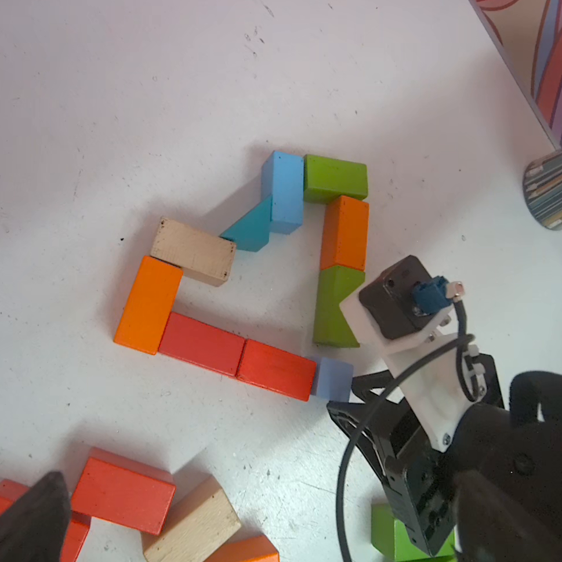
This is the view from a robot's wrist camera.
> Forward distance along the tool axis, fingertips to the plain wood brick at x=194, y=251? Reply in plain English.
Measured along the approach axis, the fingertips are short of the plain wood brick at x=194, y=251 by 199 mm.
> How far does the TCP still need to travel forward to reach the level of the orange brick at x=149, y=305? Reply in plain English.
Along the gripper's pointing direction, the orange brick at x=149, y=305 lies ahead of the fingertips by 167 mm.
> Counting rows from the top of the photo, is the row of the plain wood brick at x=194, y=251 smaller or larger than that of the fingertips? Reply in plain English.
The row number is smaller for the plain wood brick at x=194, y=251.
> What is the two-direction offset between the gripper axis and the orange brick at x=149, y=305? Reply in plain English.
The sideways and vertical offset from the gripper's axis to the orange brick at x=149, y=305 is 73 mm to the left and 51 mm down.
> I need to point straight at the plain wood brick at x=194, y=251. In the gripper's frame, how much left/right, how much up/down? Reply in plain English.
Aligning the claw with the plain wood brick at x=194, y=251 in the tool frame takes 45 mm to the left and 27 mm down.
